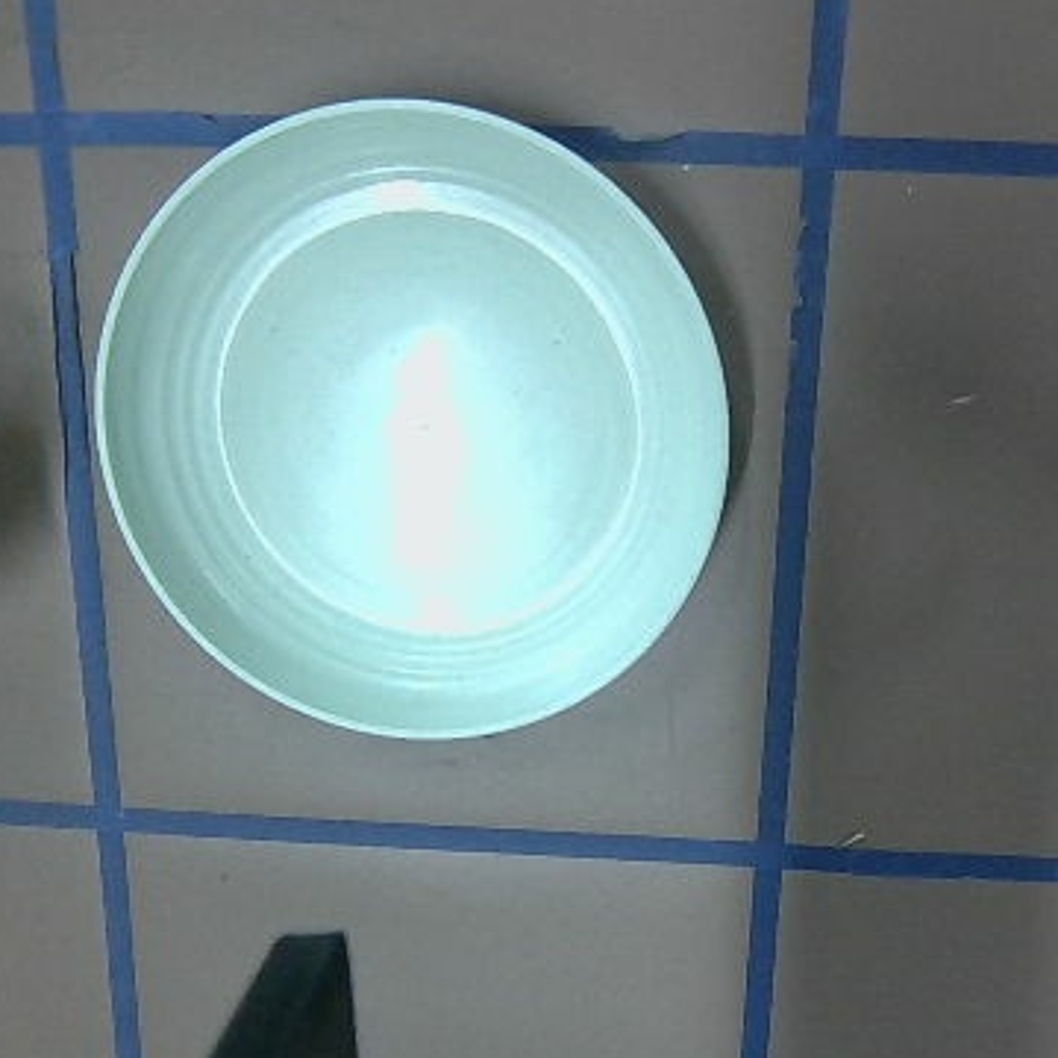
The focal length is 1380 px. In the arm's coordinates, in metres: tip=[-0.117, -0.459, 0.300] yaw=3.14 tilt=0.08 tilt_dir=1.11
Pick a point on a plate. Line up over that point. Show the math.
Plate: pixel (415, 436)
Where the gripper would land: (751, 487)
Error right in the picture ≈ -0.107 m
Error up in the picture ≈ 0.019 m
Picture right, in the arm's axes = (cos(yaw), sin(yaw)) = (cos(3.14), sin(3.14)) = (-1.000, 0.002)
Picture up, in the arm's axes = (-sin(yaw), cos(yaw)) = (-0.002, -1.000)
Move = error right × picture right + error up × picture up = -0.107 × (-1.000, 0.002) + 0.019 × (-0.002, -1.000) = (0.107, -0.019) m
Goal = tip + move = (-0.117, -0.459) + (0.107, -0.019) = (-0.010, -0.478) m
Distance to move = √(0.107² + (-0.019)²) = 0.109 m
Lined up already (within 0.02 m)? 0.109 ≥ 0.02, so no
